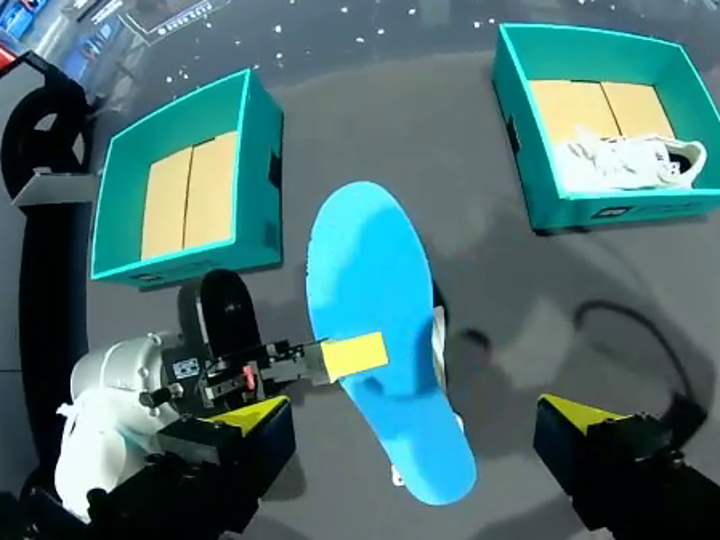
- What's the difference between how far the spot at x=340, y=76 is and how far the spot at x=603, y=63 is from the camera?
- 18.6 centimeters
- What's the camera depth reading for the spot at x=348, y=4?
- 43.8 centimeters
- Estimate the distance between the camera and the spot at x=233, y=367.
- 21.1 centimeters
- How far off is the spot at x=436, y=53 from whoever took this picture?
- 54.6 centimeters
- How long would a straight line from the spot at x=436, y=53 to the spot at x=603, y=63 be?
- 31.5 centimeters
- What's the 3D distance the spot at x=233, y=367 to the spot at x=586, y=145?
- 50.0 centimeters
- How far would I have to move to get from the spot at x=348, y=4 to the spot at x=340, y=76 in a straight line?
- 16.3 centimeters
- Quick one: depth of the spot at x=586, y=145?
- 38.2 centimeters
